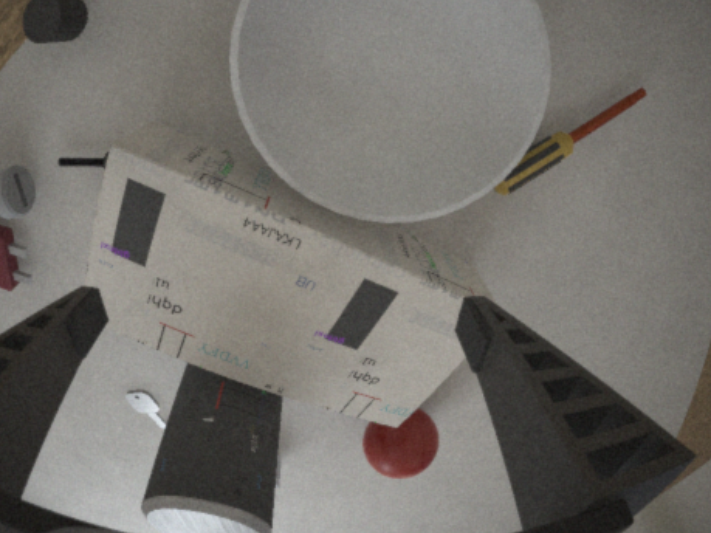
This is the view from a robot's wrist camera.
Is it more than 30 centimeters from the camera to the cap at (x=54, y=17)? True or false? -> false
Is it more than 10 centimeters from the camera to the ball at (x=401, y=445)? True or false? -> true
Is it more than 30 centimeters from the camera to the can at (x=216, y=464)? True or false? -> false
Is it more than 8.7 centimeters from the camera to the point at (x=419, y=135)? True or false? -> true
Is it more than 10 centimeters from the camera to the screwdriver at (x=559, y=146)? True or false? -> true
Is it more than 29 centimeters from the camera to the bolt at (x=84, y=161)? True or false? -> false
